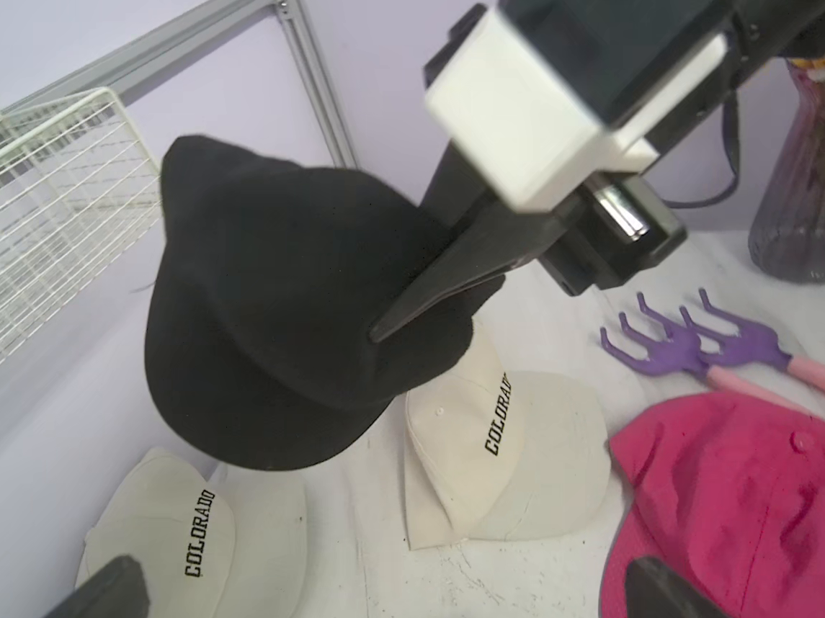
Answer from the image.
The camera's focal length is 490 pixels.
(1) Tell me if the hanging black cap located at (280, 302) is further right than the fingers. Return JSON.
Solution: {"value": false}
(2) For this image, determine the depth of the hanging black cap located at (280, 302). (Unit: millimeters) Return JSON.
Solution: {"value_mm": 189}
